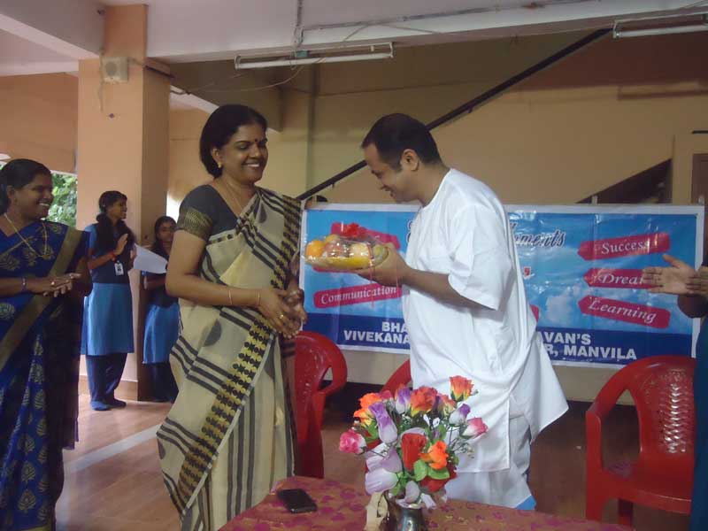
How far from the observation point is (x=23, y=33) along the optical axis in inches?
177

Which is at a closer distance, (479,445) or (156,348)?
(479,445)

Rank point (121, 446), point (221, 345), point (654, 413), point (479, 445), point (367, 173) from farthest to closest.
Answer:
point (367, 173), point (121, 446), point (654, 413), point (221, 345), point (479, 445)

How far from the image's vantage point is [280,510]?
1156 mm

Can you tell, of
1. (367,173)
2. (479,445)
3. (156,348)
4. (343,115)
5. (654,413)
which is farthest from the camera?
(343,115)

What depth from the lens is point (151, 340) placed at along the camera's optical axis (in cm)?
478

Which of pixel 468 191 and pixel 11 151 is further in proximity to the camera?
pixel 11 151

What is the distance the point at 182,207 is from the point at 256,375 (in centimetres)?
52

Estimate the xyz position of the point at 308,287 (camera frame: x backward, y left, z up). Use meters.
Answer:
(-4.07, 0.30, -0.14)

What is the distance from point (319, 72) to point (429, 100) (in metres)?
1.48

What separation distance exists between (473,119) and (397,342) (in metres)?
2.37

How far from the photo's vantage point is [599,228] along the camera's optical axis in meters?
3.65

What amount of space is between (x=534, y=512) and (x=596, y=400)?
1.31 metres

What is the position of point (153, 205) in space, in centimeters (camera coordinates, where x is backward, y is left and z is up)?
(-507, 167, 50)

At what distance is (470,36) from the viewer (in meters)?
4.37

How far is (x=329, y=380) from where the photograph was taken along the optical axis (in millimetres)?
4297

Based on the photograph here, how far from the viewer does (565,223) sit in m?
3.70

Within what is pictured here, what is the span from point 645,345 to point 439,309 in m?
2.63

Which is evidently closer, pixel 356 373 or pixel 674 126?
pixel 356 373

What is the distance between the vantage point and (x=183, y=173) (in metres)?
8.52

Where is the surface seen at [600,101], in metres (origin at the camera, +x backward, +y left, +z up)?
(-5.36, -2.17, 1.44)

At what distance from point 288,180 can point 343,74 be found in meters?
1.48

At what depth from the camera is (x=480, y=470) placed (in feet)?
4.58
